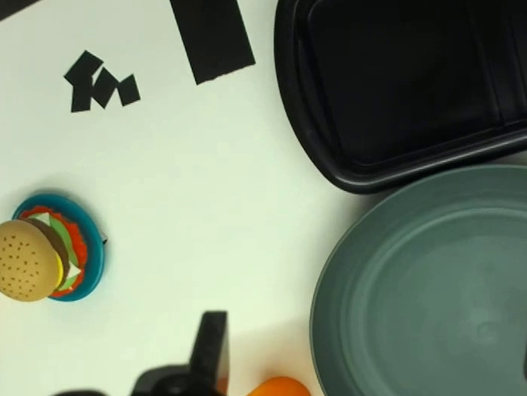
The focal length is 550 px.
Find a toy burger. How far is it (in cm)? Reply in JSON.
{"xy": [44, 246], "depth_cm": 43.9}
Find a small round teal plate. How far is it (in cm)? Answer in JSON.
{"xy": [498, 242], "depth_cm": 38.9}
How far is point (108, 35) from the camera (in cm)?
43.1
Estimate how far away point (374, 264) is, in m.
0.409
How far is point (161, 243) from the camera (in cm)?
46.8
